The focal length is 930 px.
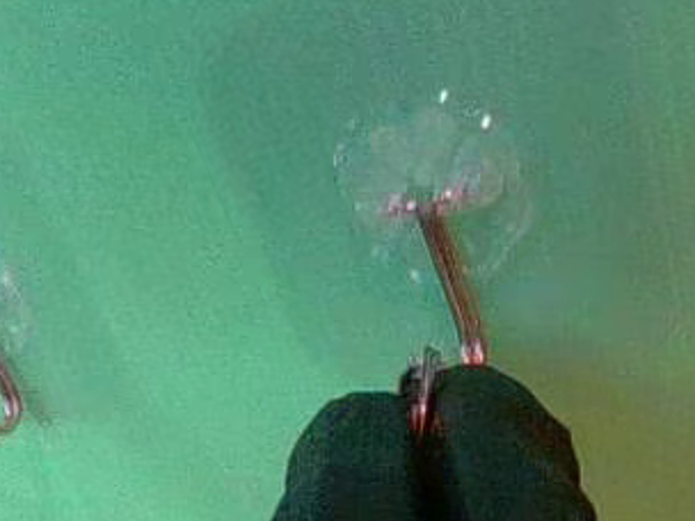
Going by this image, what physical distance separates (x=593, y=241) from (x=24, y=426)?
0.134 meters

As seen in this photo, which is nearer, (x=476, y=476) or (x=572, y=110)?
(x=476, y=476)

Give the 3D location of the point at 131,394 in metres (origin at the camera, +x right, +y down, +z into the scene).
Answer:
(-0.044, 0.027, 0.186)

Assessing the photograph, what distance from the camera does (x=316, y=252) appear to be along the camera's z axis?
0.493ft

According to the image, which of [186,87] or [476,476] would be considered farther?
[186,87]

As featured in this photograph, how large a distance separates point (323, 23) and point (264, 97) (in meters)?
0.015

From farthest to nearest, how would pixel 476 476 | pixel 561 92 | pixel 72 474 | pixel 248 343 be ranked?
pixel 72 474 > pixel 248 343 > pixel 561 92 > pixel 476 476

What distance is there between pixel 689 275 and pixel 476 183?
0.109 ft

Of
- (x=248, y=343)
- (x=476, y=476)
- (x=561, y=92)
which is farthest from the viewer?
(x=248, y=343)

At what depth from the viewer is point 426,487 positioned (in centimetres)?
8.0

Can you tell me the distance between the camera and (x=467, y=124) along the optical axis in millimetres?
133

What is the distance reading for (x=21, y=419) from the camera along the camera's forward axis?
203 millimetres

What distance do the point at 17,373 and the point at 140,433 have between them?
0.031m

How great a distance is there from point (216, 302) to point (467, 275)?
0.161 ft

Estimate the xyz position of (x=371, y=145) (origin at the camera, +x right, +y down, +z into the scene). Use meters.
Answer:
(0.003, -0.017, 0.139)

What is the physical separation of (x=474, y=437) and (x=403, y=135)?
66mm

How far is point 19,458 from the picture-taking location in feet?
0.693

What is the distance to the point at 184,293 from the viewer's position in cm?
16.8

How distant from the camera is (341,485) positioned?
7.3 centimetres

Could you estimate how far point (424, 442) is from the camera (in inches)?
3.42

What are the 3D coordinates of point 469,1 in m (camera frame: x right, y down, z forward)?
(0.016, -0.035, 0.127)

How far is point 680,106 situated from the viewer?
0.125 metres
